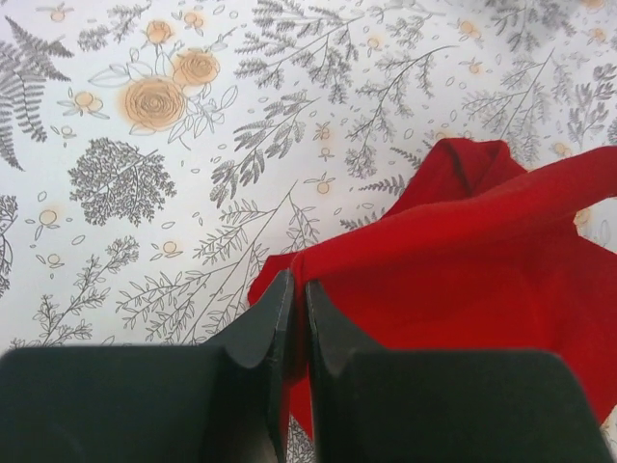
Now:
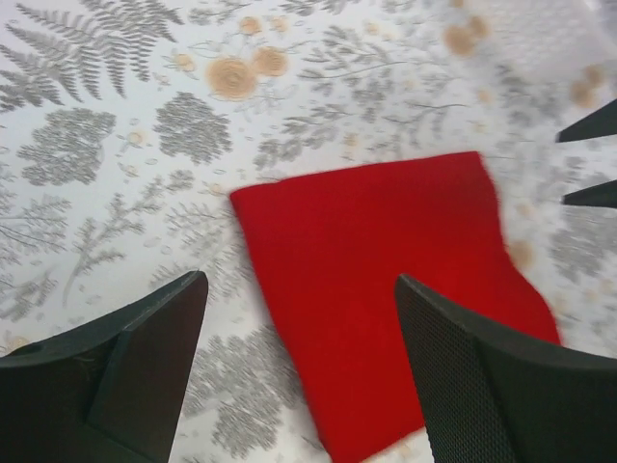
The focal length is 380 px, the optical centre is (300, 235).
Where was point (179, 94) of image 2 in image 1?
[91, 142]
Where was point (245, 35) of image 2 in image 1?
[155, 44]
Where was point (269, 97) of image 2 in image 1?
[206, 112]
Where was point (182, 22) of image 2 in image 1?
[71, 53]
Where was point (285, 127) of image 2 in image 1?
[237, 142]
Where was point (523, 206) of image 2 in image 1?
[559, 145]
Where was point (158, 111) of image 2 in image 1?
[71, 173]
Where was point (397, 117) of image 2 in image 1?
[373, 85]
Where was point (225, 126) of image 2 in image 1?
[159, 165]
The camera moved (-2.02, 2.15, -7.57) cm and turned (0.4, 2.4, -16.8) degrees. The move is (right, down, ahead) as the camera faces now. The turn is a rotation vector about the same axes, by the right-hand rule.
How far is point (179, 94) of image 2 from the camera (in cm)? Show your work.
In image 1: (91, 142)
Lens distortion: small
Without the rotation = (91, 142) rotated by (-0.4, -2.4, 16.8) degrees = (107, 83)
Parallax in x = 107 - 179 = -72 px
Pixels from centre = 107 - 300 = -193 px
Depth = (focal length × move right - pixels from centre × move ahead) / parallax = (380 × (-2.02) - (-193) × (-7.57)) / (-72) = (-767.6 - 1461.01) / (-72) = -2228.61 / (-72) = 31.0 cm
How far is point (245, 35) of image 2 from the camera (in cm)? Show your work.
In image 1: (155, 44)
Lens distortion: small
Without the rotation = (155, 44) rotated by (-0.4, -2.4, 16.8) degrees = (199, 8)
Parallax in x = 199 - 245 = -46 px
Pixels from centre = 199 - 300 = -101 px
Depth = (focal length × move right - pixels from centre × move ahead) / parallax = (380 × (-2.02) - (-101) × (-7.57)) / (-46) = (-767.6 - 764.57) / (-46) = -1532.17 / (-46) = 33.3 cm
